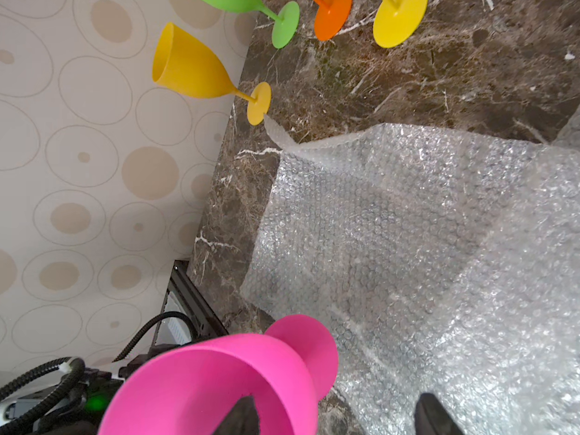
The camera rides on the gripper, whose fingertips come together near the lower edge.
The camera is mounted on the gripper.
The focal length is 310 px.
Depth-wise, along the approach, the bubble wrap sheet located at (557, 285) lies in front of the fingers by 13.0 centimeters.
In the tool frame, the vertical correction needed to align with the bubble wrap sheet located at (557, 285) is 4.7 centimeters down.
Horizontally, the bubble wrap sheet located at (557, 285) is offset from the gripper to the right.
